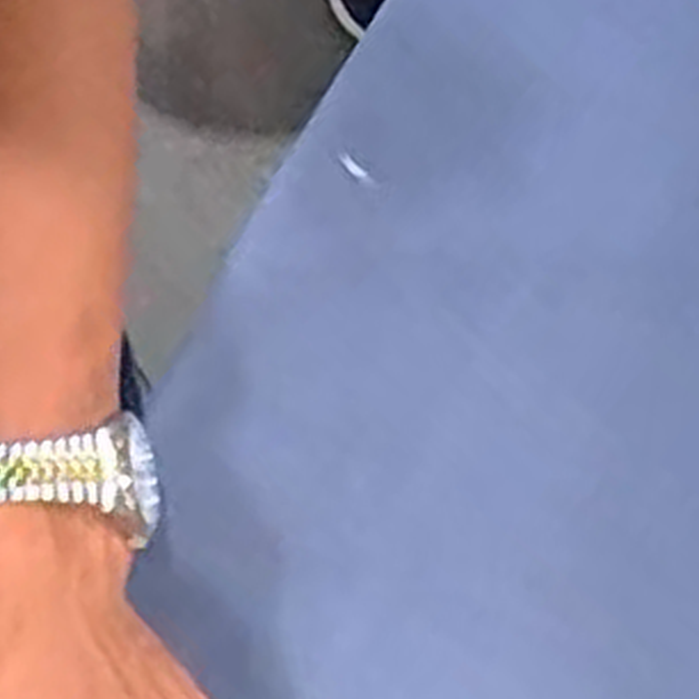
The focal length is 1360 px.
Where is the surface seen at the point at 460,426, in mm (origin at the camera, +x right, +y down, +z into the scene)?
(51, 35, 623)

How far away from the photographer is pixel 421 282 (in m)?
0.652

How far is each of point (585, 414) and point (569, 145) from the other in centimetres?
14.1

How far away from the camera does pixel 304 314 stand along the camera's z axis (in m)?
0.653

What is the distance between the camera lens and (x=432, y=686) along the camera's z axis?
0.590 metres

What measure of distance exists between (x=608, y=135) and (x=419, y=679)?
27.8 cm

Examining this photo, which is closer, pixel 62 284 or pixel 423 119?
pixel 62 284

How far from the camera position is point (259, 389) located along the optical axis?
2.096 ft

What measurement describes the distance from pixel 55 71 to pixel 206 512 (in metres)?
0.275

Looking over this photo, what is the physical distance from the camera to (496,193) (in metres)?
0.666

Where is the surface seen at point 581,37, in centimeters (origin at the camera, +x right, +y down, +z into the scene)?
(12.0, -16.2, 69.2)

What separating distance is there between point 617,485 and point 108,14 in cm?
32.3

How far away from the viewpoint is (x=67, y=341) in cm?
39.3

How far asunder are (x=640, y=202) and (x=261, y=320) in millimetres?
193

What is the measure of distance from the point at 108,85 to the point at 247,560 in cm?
27.0

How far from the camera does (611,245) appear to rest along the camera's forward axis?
649 millimetres

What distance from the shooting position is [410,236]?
0.661 m

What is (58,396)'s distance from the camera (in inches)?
15.27

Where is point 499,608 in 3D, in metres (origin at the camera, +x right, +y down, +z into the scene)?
(0.065, 0.111, 0.595)
